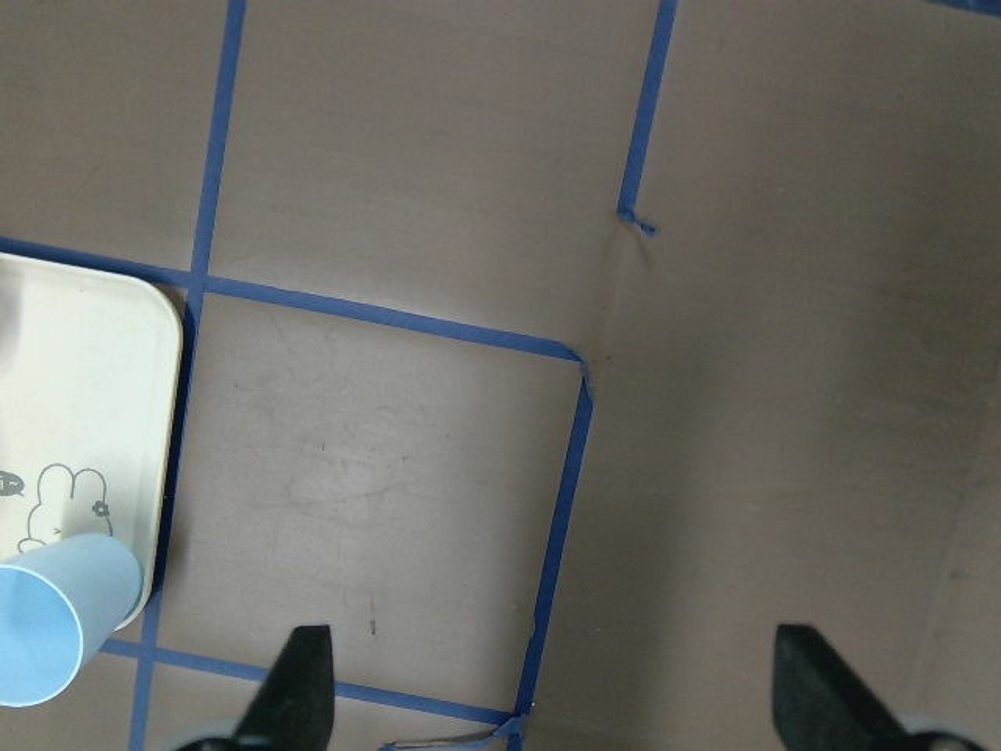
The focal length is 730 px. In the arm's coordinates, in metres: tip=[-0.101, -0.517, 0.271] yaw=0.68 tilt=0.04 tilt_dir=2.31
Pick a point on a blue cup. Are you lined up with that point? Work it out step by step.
Blue cup: at (68, 593)
Spot straight below the gripper: (530, 438)
Gap right in the picture ≈ -0.240 m
Gap up in the picture ≈ -0.063 m
Picture right, in the arm's axes = (cos(yaw), sin(yaw)) = (cos(0.68), sin(0.68)) = (0.778, 0.629)
Picture up, in the arm's axes = (-sin(yaw), cos(yaw)) = (-0.629, 0.778)
Move = gap right × picture right + gap up × picture up = -0.240 × (0.778, 0.629) + (-0.063) × (-0.629, 0.778) = (-0.147, -0.200) m
Target = tip + move = (-0.101, -0.517) + (-0.147, -0.200) = (-0.248, -0.717) m
Length of the move = √((-0.147)² + (-0.200)²) = 0.248 m
Lined up (within 0.02 m)? 0.248 ≥ 0.02, so no
